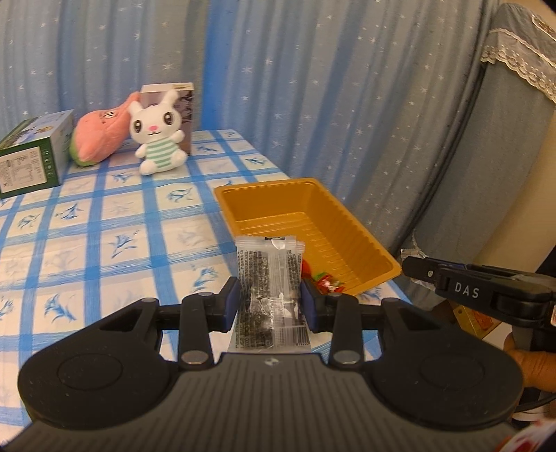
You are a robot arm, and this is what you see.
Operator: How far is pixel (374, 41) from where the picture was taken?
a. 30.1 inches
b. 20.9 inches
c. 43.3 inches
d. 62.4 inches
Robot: a
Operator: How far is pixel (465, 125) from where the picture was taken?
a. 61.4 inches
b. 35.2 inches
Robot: b
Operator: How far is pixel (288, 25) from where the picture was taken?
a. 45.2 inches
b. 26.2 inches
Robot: b
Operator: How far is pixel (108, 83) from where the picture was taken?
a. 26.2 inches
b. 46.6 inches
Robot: a
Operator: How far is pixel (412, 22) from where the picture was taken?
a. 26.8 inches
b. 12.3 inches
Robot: a
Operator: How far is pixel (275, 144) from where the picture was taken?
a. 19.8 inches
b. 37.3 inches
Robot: b
